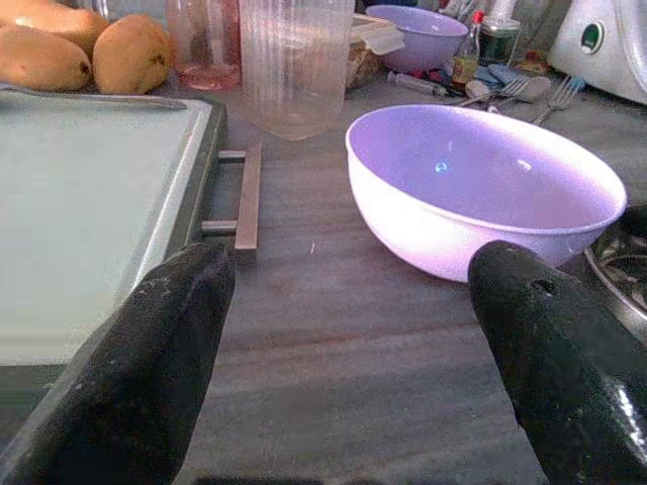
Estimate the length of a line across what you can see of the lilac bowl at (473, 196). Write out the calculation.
Physical span: about 11.4 cm
Edge pixels: (349, 172), (610, 224)
Span in pixels = sqrt((610 - 349)^2 + (224 - 172)^2) = 266 px
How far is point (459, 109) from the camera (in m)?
0.26
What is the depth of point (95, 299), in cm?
16.1
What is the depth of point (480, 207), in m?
0.26
